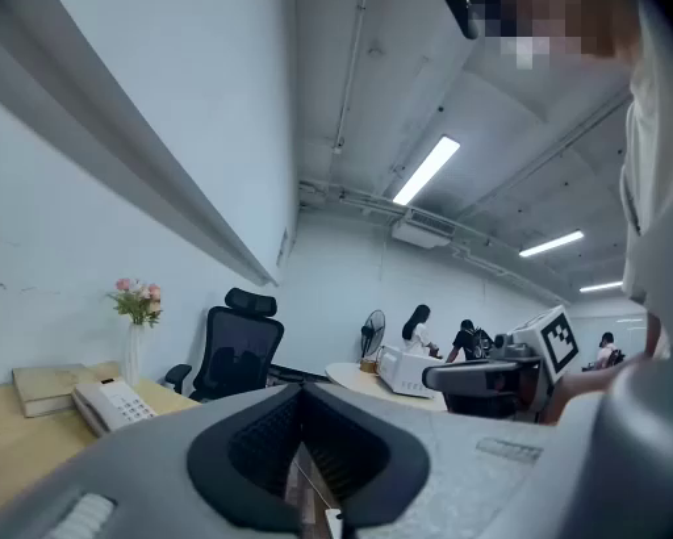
farther target (pixel (x=302, y=179), pixel (x=471, y=255)): pixel (x=471, y=255)
viewer distance to pixel (x=454, y=330) (m): 3.67
pixel (x=246, y=262) distance from lens (m): 1.82
pixel (x=132, y=352) distance from lens (m): 0.37
distance between pixel (x=132, y=352) and pixel (x=253, y=230) (m): 1.15
depth to pixel (x=161, y=410) (m): 0.33
estimated 3D distance, pixel (x=454, y=330) to pixel (x=246, y=262) (m): 3.96
pixel (x=253, y=230) z distance from camera (m): 1.39
